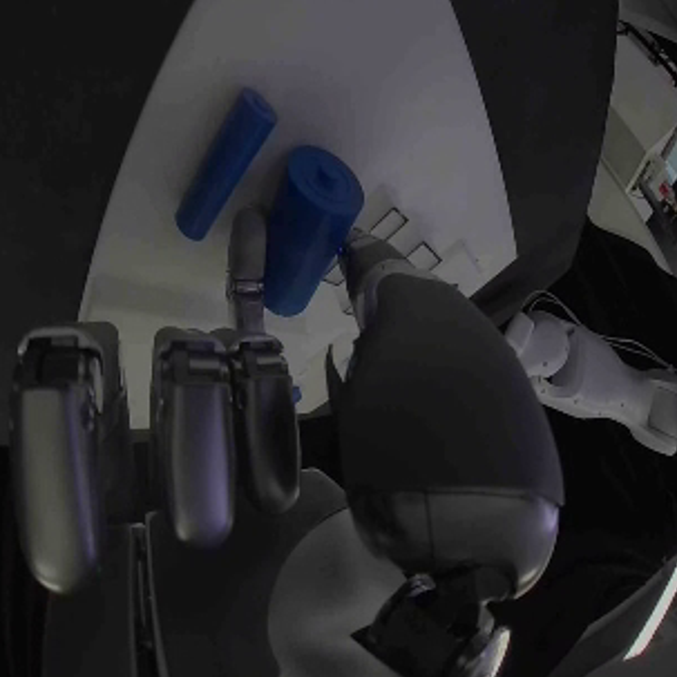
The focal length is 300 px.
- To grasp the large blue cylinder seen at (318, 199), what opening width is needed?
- 2.9 cm.
